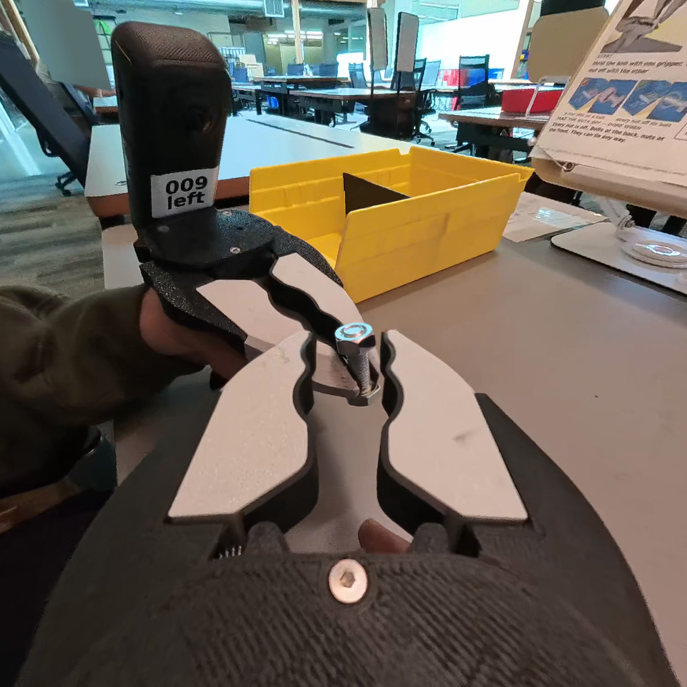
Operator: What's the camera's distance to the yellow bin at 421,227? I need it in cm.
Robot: It's roughly 34.0 cm from the lens.
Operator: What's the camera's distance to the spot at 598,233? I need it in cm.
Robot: It's roughly 49.9 cm from the lens.
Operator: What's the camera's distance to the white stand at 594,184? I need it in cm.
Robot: It's roughly 37.0 cm from the lens.
